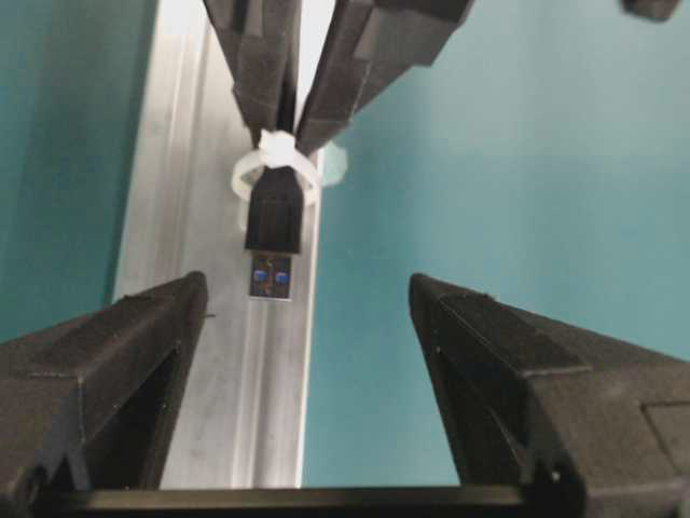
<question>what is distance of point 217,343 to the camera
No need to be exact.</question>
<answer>20 cm.</answer>
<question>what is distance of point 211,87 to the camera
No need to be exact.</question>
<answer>23 cm.</answer>
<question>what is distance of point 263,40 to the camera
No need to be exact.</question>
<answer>13 cm.</answer>
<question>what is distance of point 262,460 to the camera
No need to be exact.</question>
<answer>20 cm.</answer>
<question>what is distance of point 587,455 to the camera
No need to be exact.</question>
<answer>7 cm.</answer>
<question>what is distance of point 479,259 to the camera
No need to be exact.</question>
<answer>24 cm.</answer>
